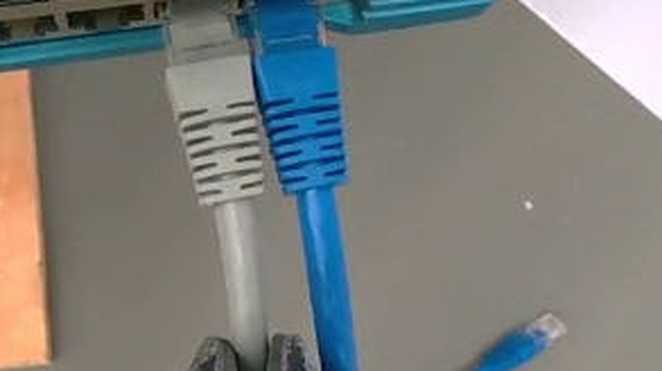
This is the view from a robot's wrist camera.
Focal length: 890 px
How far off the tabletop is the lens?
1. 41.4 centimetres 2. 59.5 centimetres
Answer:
1.
